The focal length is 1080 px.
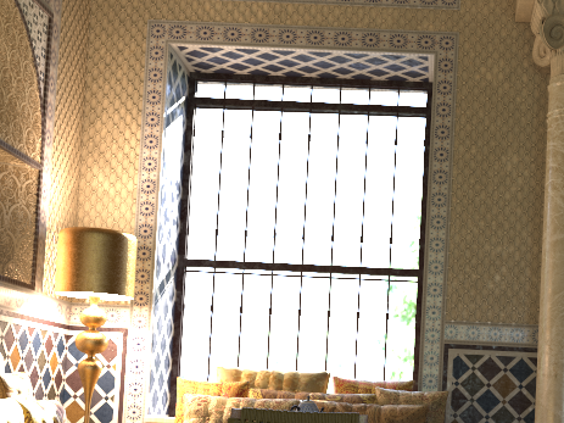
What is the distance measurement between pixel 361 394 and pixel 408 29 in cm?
388

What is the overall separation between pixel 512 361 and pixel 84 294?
437cm

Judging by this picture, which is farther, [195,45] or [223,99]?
[223,99]

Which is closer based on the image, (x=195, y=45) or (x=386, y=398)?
(x=386, y=398)

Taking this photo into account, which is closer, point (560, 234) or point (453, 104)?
point (560, 234)

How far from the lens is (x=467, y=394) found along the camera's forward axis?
1082cm

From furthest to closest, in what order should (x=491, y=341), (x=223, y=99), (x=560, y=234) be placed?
(x=223, y=99), (x=491, y=341), (x=560, y=234)

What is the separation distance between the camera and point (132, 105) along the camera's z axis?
11.9m

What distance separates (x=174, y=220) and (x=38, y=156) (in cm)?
207

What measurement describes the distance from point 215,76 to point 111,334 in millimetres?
3286

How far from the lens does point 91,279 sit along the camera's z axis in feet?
34.2

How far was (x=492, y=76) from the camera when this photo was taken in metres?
11.4

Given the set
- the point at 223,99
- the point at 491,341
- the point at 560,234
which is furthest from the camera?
the point at 223,99

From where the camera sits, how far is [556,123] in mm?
10377

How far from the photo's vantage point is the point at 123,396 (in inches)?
446

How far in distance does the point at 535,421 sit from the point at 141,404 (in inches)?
160

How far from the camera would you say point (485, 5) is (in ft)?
37.9

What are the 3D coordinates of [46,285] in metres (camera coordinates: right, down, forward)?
(-2.29, 0.75, 10.93)

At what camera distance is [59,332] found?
11.2 metres

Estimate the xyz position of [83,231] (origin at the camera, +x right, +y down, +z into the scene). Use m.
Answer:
(-1.85, 0.20, 10.52)

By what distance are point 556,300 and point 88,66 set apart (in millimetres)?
5534

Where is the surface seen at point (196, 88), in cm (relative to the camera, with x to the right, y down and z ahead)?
(-95, -138, 1289)

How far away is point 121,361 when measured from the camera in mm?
11398
